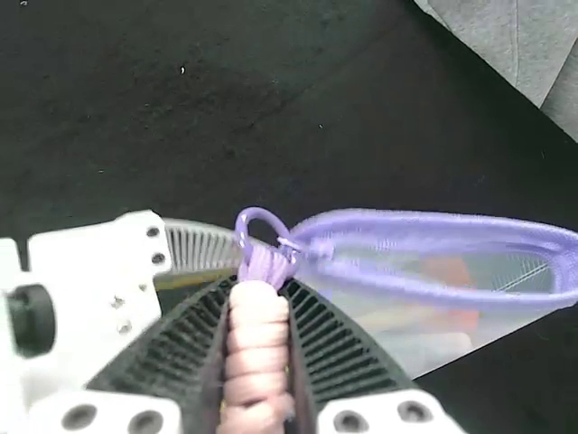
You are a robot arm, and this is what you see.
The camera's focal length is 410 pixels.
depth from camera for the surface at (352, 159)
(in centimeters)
38.8

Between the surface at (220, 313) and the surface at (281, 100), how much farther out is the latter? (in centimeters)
29.4

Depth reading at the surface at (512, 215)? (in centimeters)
37.9

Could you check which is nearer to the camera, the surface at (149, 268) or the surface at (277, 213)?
surface at (149, 268)

